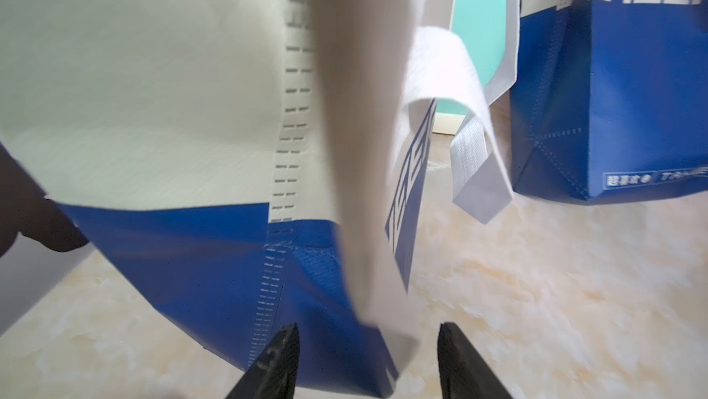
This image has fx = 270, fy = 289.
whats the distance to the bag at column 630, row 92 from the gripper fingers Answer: 271 millimetres
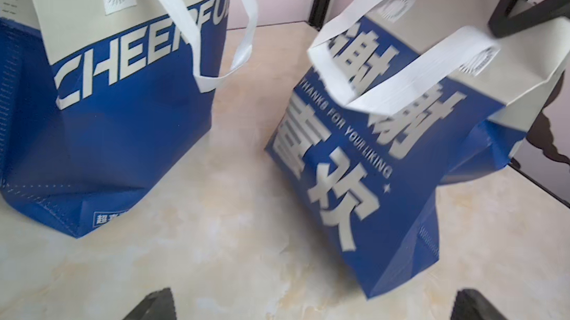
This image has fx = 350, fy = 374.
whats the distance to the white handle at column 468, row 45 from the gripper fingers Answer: 241 millimetres
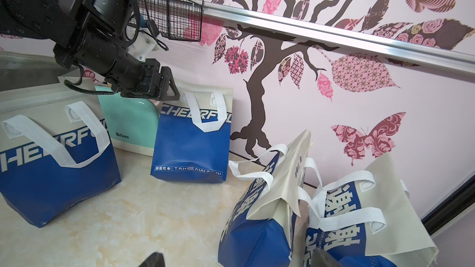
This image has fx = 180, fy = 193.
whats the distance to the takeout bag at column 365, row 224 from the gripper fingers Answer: 295 millimetres
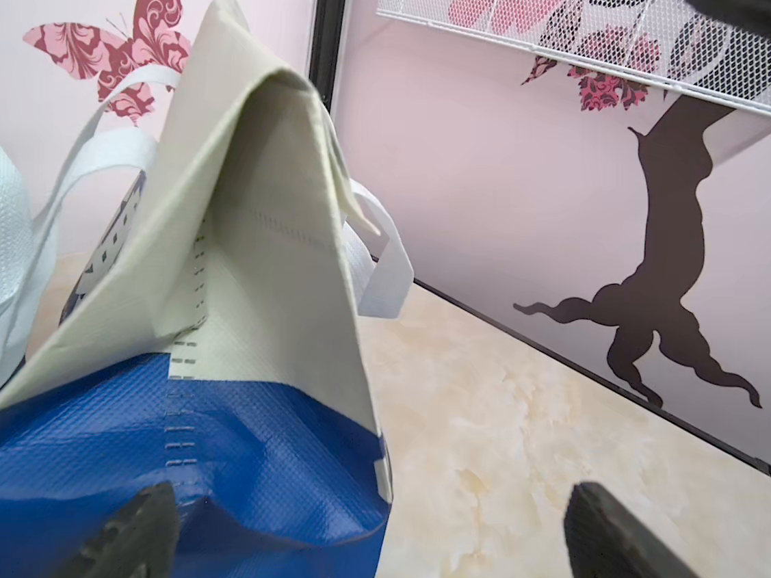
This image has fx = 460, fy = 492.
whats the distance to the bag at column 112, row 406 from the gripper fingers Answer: 63 millimetres
